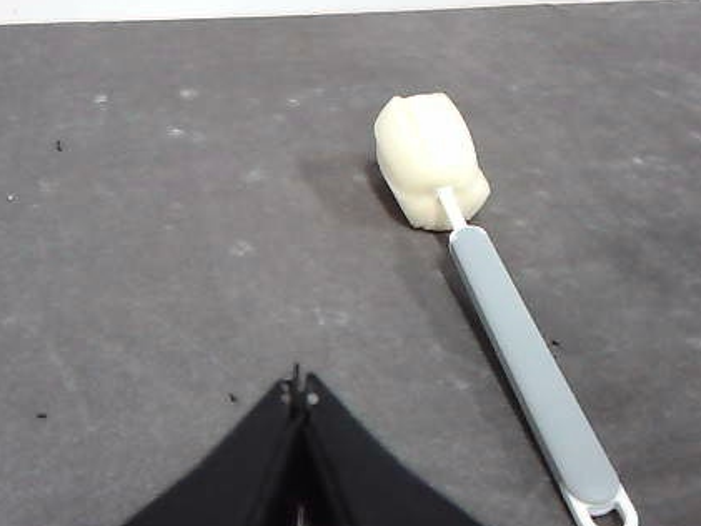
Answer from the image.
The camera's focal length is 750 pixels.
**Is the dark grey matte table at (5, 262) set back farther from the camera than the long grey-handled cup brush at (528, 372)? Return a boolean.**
True

